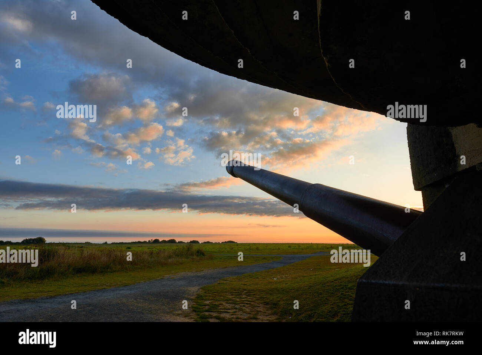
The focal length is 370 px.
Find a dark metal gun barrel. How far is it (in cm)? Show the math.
Position in the image: (334, 208)
Opposite edges: (226, 167), (401, 232)
Apparent size = sqrt((401 - 226)**2 + (232 - 167)**2) = 187 px
Real size ~ 240.0 cm
Distance = focal length * real size / apparent size = 370 * 240.0 / 187 = 474.9 cm
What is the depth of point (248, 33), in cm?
285.1
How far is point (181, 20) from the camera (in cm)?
294.0
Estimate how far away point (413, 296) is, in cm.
284.2
